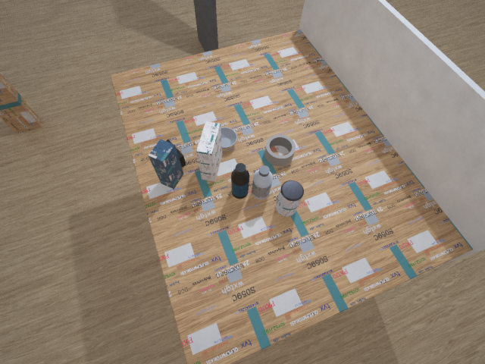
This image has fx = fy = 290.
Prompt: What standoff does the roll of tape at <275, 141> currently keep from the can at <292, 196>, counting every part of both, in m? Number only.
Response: 0.12

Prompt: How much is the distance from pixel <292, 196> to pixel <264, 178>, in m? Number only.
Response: 0.10

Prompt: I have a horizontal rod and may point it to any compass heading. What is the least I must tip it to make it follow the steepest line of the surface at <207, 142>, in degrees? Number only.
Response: 0

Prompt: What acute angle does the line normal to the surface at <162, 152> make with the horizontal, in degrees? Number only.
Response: 89

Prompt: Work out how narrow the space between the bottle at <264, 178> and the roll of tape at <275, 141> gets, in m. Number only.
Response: 0.08

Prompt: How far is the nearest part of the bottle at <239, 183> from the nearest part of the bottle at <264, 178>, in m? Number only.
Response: 0.01

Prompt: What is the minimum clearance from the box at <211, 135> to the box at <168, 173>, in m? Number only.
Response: 0.06

